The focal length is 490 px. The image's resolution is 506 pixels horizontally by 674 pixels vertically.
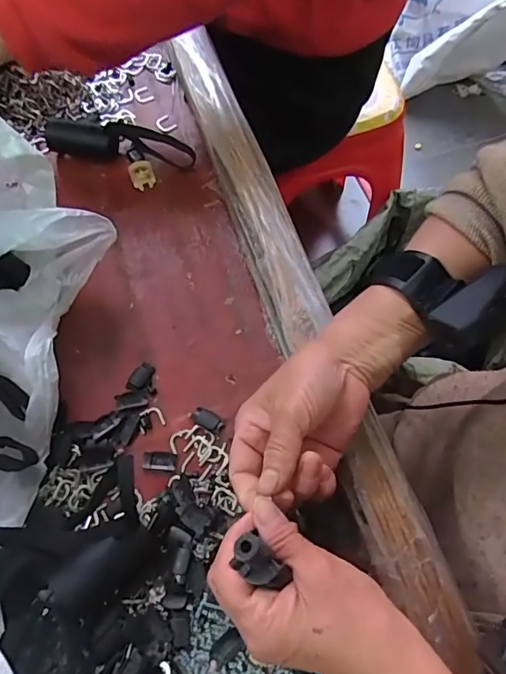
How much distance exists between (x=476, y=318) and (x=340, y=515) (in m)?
0.162

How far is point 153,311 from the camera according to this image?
16.29 inches

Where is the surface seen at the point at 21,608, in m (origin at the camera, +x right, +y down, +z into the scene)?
(-0.145, 0.170, 0.308)

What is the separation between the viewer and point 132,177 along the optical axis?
1.525 ft

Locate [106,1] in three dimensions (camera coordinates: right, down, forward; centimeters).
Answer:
(-11.4, -26.0, 38.3)

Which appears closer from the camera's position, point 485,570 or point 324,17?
point 485,570

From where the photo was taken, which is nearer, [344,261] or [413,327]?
[413,327]

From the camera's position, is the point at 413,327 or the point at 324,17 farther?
the point at 324,17

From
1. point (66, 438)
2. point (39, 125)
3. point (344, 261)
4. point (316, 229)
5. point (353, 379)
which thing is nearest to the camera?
point (353, 379)

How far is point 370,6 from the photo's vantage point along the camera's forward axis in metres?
0.549

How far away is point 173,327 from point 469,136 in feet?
4.228

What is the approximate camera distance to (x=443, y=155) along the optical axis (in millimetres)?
1370

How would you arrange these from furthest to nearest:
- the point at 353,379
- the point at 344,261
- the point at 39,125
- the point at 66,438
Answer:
1. the point at 344,261
2. the point at 39,125
3. the point at 66,438
4. the point at 353,379

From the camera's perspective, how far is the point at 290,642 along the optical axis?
0.233 meters

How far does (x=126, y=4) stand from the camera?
0.386m

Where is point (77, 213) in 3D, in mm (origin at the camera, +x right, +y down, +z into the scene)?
(-126, -89, 354)

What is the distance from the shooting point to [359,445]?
350 millimetres

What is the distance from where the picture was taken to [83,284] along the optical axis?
1.349ft

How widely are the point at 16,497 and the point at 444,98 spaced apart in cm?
154.1

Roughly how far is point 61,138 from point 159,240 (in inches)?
5.46

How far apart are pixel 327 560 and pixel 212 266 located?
10.38 inches

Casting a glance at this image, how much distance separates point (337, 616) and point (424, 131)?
1.420 m

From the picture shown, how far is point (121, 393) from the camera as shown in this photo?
14.96 inches
